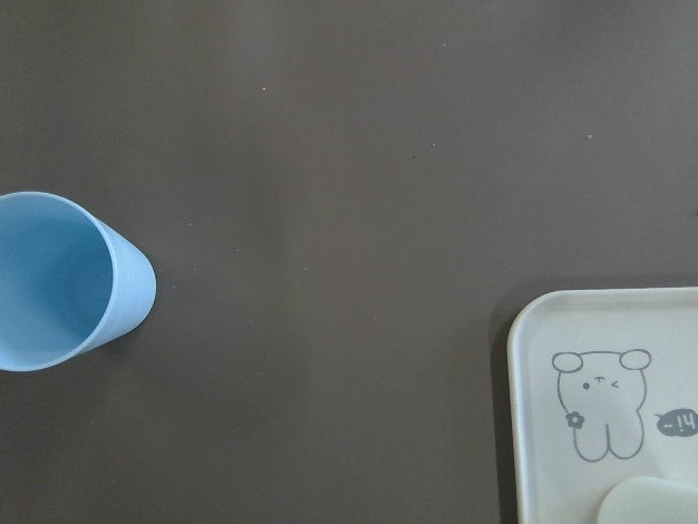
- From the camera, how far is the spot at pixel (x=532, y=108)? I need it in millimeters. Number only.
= 324
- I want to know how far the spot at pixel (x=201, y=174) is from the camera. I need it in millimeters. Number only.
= 310
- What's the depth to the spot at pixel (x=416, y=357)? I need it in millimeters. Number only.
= 302
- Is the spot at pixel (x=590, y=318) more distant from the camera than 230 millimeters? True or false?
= true
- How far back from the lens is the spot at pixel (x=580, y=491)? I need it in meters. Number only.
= 0.296
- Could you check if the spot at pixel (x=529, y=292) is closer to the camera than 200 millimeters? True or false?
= false
